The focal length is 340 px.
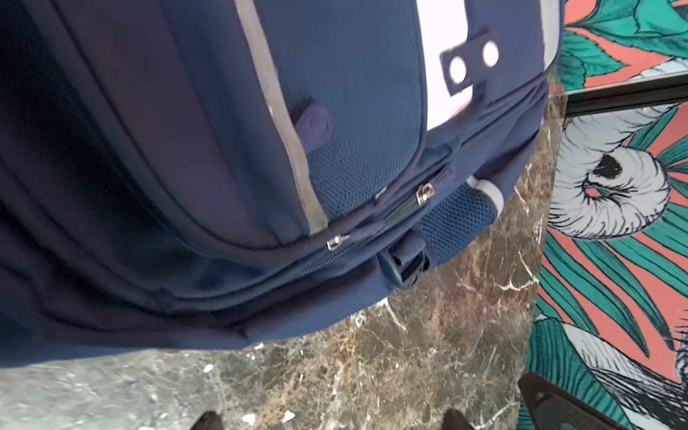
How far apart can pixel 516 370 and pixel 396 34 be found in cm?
49.1

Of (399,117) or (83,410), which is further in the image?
(399,117)

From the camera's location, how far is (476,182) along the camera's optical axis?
269mm

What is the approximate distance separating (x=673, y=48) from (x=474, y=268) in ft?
1.501

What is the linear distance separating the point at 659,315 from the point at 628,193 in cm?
18.3

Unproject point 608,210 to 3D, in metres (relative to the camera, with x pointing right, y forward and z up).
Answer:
(0.443, 0.592, 0.005)

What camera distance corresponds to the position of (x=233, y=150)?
0.357 feet

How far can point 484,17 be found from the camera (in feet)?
0.776

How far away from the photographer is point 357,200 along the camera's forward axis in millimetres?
148

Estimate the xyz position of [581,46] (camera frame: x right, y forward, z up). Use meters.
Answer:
(0.364, 0.554, 0.241)

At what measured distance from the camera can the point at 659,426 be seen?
1.561 feet

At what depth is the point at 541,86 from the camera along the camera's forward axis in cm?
30.6

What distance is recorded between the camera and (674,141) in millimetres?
565

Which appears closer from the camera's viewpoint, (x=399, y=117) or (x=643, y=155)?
(x=399, y=117)

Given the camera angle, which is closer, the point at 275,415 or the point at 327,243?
the point at 327,243

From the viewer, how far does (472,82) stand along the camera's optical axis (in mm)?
230

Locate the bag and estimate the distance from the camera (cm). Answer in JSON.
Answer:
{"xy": [167, 125], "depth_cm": 9.6}

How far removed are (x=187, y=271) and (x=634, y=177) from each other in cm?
71.3
